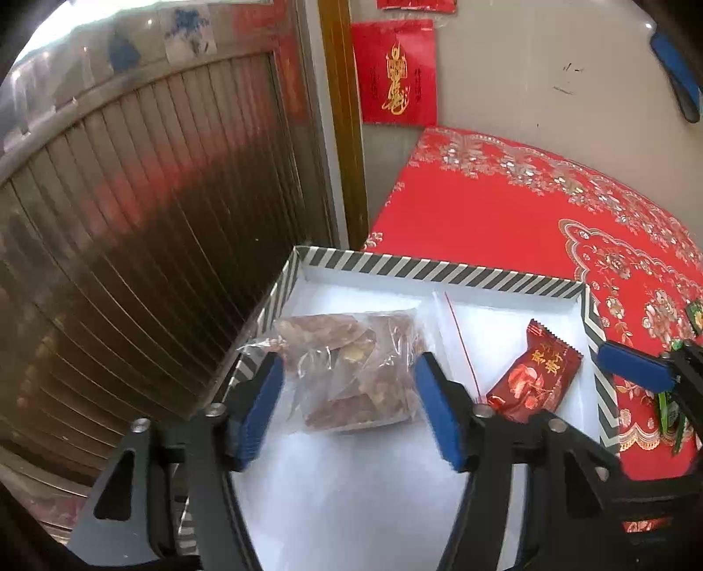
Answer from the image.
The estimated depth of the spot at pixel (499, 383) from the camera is 0.13 metres.
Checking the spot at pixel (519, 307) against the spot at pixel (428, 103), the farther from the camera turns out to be the spot at pixel (428, 103).
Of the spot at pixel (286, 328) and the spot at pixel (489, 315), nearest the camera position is the spot at pixel (286, 328).
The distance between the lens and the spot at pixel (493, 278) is 0.16 metres.
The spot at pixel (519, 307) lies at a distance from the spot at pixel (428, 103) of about 0.49 metres.
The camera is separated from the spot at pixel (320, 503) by 0.11 metres.
